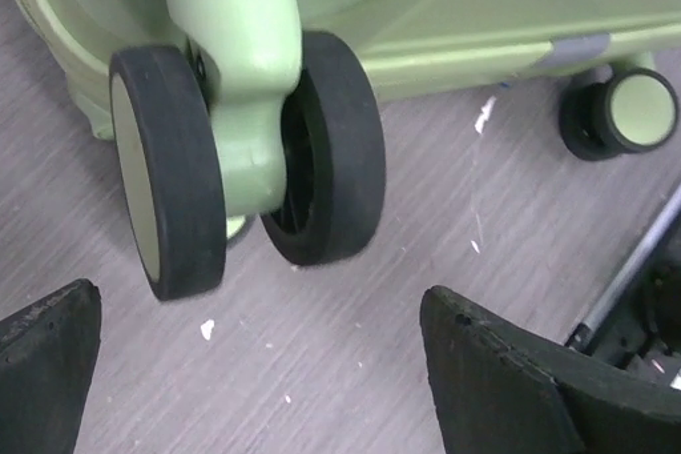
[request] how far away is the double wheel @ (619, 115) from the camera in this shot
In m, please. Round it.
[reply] 0.36 m
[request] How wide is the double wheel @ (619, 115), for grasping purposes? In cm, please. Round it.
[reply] 5 cm
